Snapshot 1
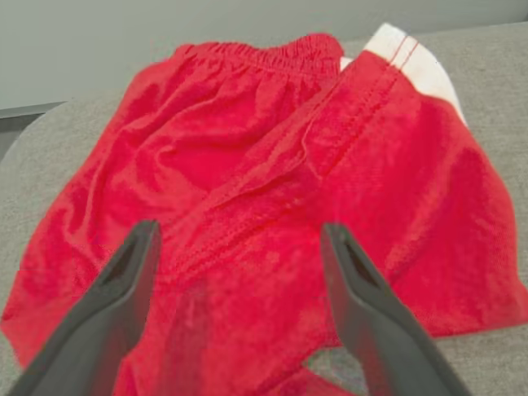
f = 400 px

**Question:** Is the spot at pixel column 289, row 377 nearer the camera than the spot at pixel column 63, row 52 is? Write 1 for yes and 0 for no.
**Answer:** 1

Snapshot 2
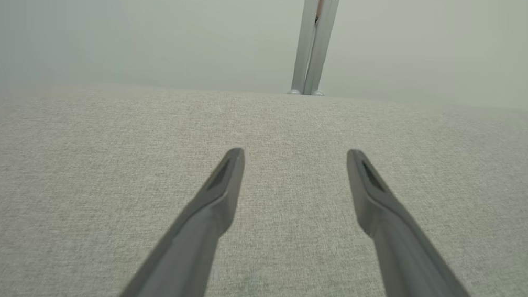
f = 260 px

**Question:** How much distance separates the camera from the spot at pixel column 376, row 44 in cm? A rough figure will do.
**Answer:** 61

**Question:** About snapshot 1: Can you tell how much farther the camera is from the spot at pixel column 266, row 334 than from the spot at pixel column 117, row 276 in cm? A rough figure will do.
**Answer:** 4

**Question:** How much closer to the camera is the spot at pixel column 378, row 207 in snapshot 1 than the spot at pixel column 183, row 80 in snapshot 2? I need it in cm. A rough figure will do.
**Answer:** 50

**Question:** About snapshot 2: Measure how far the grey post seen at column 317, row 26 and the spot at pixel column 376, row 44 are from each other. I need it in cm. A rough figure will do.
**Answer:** 16

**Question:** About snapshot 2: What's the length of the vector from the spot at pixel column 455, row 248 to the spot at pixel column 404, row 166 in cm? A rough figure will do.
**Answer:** 9

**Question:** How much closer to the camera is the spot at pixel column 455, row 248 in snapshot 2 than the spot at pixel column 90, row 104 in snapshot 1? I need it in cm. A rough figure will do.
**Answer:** 8

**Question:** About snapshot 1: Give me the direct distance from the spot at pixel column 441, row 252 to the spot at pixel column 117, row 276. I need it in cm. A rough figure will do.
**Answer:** 11

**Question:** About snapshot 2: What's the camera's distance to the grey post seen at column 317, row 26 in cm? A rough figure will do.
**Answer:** 58

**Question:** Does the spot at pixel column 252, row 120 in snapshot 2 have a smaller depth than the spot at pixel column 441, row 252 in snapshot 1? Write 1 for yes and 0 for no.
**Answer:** 0

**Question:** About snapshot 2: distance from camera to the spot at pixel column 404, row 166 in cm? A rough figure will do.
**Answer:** 24

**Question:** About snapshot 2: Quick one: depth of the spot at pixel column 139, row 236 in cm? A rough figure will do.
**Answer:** 17

